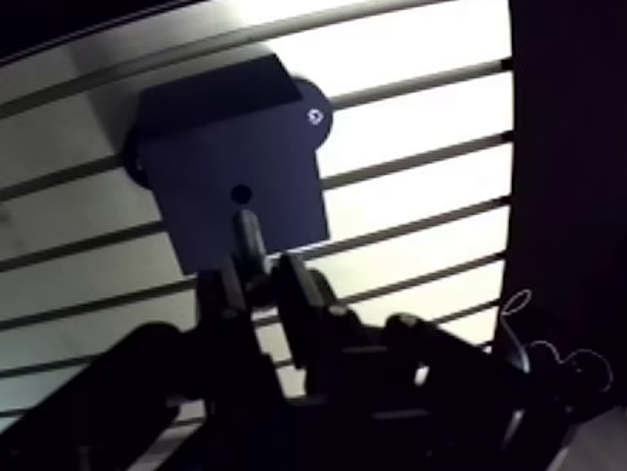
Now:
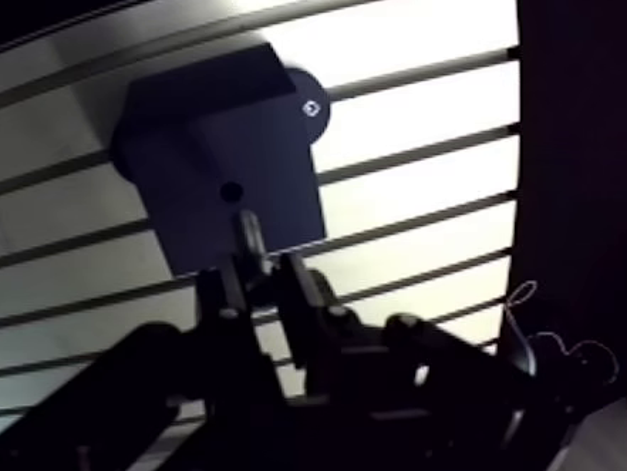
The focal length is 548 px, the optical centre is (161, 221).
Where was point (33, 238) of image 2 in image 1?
[45, 240]
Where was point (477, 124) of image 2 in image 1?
[471, 133]
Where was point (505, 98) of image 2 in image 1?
[498, 108]
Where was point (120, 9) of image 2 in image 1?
[133, 20]
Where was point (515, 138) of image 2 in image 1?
[508, 146]
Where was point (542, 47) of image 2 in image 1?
[536, 55]
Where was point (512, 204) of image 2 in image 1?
[505, 209]
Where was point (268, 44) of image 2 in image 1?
[273, 55]
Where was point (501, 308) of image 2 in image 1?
[495, 312]
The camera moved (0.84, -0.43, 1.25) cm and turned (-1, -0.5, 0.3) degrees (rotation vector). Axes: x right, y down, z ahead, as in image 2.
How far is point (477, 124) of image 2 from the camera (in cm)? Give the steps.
Match in image 1: (471, 133)
Lens distortion: too large to triangulate
Depth ≈ 28.1 cm
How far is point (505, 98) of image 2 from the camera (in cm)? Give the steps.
Match in image 1: (498, 108)
Lens distortion: too large to triangulate
Depth ≈ 27.0 cm
